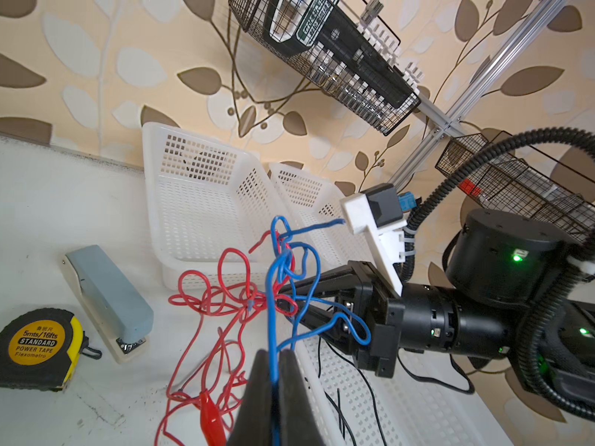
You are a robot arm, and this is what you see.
Distance of point <476, 401> from the lens? 0.616 meters
Estimate the camera's range to point <257, 187>. 0.586 meters
If I'm looking through this camera, how far away is point <567, 300>? 0.211 meters
Between point <127, 202> and point <568, 159>, which is further from where the shot was taken? point <568, 159>
Please give distance of point <567, 300> from point <28, 348>. 0.470 meters
Estimate depth: point <10, 145>. 0.387 meters
